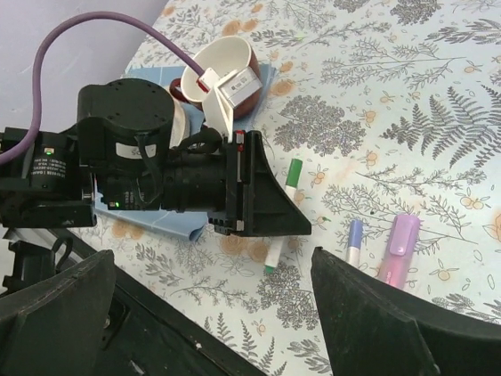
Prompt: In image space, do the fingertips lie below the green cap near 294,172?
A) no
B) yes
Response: B)

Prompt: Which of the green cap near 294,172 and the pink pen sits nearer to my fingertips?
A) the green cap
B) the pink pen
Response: B)

